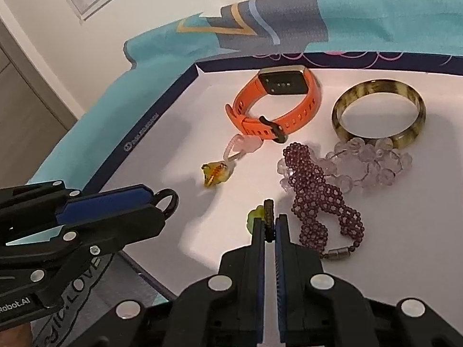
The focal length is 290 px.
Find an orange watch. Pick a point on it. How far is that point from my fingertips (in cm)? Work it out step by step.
Where the fingertips would meet: pixel (269, 234), depth ~ 12.9 cm
Orange watch: pixel (288, 78), depth ~ 22.0 cm
Forward = object depth - fingertip depth = 22.0 - 12.9 = 9.1 cm
Right of the fingertips ~ 1.5 cm
Down from the fingertips ~ -9.4 cm
Distance = sqrt(forward**2 + right**2 + down**2) = sqrt(9.1**2 + 1.5**2 + (-9.4)**2) = 13.2 cm
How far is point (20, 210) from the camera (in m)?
0.127
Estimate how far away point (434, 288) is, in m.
0.103
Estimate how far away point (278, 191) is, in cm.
17.4
